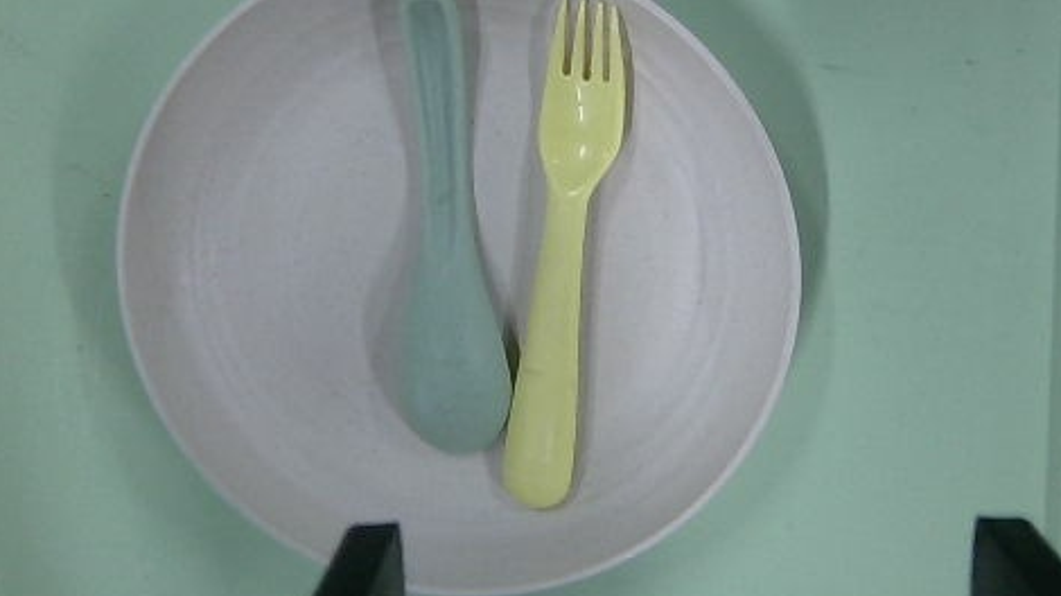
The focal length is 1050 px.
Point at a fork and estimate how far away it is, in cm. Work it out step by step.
Location: (583, 100)
Endpoints: (541, 507), (594, 0)
Size in pixels = sqrt((594 - 541)^2 + (507 - 0)^2) = 510 px
Physical size: about 15.9 cm
Depth = focal length * physical size / size in pixels = 1050 * 15.9 / 510 = 32.7 cm
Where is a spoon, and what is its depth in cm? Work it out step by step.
Location: (457, 371)
Endpoints: (453, 3), (456, 452)
Size in pixels = sqrt((456 - 453)^2 + (452 - 3)^2) = 449 px
Physical size: about 14.1 cm
Depth = focal length * physical size / size in pixels = 1050 * 14.1 / 449 = 33.0 cm
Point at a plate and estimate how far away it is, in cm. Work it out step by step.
Location: (267, 217)
Endpoints: (133, 157), (785, 370)
Size in pixels = sqrt((785 - 133)^2 + (370 - 157)^2) = 686 px
Physical size: about 19.8 cm
Depth = focal length * physical size / size in pixels = 1050 * 19.8 / 686 = 30.3 cm
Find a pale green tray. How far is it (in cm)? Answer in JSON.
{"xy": [913, 7], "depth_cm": 31.3}
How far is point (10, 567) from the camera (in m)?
0.346
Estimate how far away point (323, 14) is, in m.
0.303
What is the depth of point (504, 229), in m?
0.324
